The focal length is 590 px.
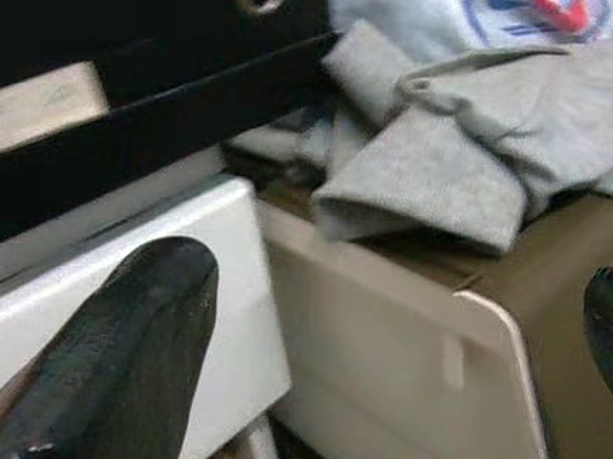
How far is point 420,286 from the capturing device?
24.0 cm

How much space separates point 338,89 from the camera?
11.85 inches

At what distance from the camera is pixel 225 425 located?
359 millimetres

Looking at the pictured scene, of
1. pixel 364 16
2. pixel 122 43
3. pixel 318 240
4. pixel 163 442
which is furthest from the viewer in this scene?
pixel 364 16

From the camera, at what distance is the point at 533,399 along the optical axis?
22.5 centimetres

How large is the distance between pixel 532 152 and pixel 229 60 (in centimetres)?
13.5

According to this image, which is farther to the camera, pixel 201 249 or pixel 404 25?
pixel 404 25

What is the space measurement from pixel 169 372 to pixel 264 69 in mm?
212

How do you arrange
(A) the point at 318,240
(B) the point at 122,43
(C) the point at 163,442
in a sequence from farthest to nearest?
1. (A) the point at 318,240
2. (B) the point at 122,43
3. (C) the point at 163,442

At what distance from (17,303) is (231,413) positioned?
0.15 m

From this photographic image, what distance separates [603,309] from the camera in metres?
0.09

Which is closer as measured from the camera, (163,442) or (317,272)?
(163,442)

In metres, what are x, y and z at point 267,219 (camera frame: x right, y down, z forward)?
(-0.021, -0.005, 0.316)

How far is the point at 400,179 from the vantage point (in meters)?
0.23

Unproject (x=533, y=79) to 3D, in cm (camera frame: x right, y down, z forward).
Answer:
(11.4, -7.6, 28.8)

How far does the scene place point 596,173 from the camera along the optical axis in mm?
258

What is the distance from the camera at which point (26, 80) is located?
20.8 centimetres

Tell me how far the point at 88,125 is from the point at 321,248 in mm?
115

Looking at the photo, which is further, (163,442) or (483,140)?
(483,140)

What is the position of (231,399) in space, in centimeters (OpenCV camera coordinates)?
(-4.4, 10.2, 35.3)

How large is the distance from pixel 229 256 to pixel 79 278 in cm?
7.4

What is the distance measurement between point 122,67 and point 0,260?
9.2 centimetres

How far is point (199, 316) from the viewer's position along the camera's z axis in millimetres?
93
